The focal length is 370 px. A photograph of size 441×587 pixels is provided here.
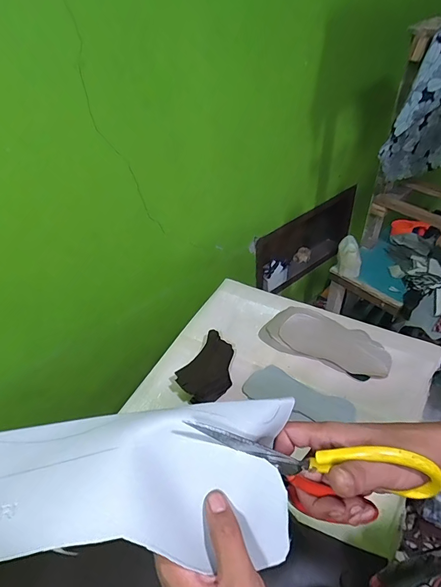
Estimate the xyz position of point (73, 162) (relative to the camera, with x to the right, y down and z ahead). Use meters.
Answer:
(-0.352, -0.314, 0.878)

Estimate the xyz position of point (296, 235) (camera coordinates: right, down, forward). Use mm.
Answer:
(393, -303, 1913)

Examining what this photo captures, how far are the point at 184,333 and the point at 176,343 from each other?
40 mm

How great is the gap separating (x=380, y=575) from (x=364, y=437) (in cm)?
18.4

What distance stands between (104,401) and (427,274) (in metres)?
1.151

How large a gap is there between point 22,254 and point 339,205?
52.64 inches

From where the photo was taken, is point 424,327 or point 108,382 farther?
point 108,382

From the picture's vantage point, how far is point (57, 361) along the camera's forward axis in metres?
1.146

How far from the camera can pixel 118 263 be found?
3.621ft

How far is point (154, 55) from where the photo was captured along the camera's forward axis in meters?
0.936

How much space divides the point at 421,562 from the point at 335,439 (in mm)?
144

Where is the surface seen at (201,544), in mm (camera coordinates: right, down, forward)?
(-14, 181, 265)

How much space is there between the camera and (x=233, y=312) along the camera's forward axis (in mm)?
1018

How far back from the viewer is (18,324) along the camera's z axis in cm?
102.7

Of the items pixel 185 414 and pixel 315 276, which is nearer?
pixel 185 414

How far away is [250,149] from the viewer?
56.33 inches

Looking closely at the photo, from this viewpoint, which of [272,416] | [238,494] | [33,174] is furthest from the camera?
[33,174]

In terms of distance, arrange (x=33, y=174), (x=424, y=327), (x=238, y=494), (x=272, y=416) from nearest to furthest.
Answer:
(x=238, y=494) < (x=272, y=416) < (x=33, y=174) < (x=424, y=327)

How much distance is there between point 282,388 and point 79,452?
63.2 centimetres

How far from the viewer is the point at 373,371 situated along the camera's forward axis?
0.851 meters

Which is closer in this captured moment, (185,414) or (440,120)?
(185,414)

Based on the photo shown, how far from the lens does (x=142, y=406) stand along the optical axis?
2.740 ft

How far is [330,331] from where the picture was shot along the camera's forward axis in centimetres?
91.6
